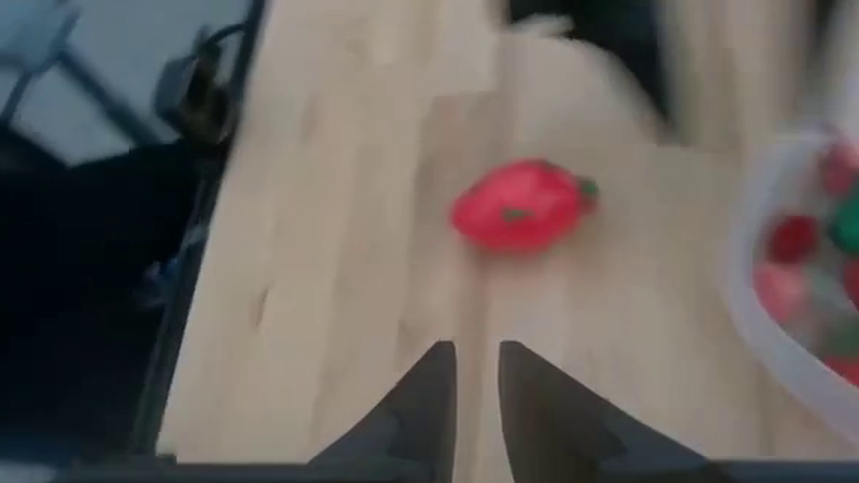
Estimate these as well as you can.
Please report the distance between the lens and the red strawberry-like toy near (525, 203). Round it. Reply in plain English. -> Looks like 25 cm.
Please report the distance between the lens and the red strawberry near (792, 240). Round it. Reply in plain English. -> Looks like 23 cm.
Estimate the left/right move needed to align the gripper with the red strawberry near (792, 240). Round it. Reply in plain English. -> About 15 cm to the right.
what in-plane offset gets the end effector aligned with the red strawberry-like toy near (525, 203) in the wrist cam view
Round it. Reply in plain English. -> 3 cm to the right and 0 cm up in the end effector's frame.
